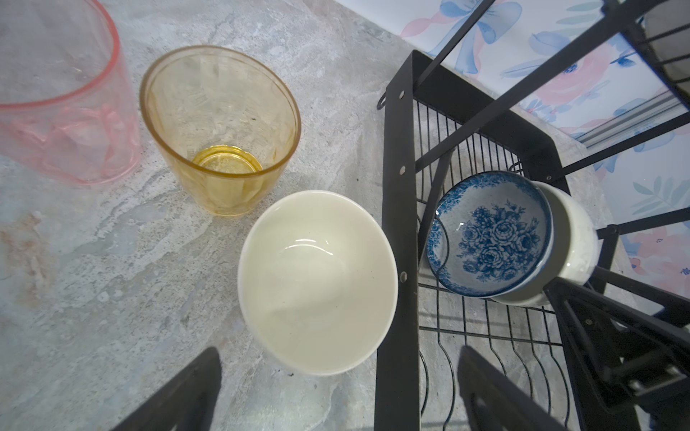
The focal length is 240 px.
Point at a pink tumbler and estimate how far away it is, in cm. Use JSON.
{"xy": [68, 106], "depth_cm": 10.9}
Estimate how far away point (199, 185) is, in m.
0.14
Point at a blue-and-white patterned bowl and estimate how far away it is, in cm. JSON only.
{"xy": [494, 211], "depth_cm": 26.1}
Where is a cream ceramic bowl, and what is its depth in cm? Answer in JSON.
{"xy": [317, 274], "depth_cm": 22.0}
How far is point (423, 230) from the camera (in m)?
0.20
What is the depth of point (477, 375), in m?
0.08
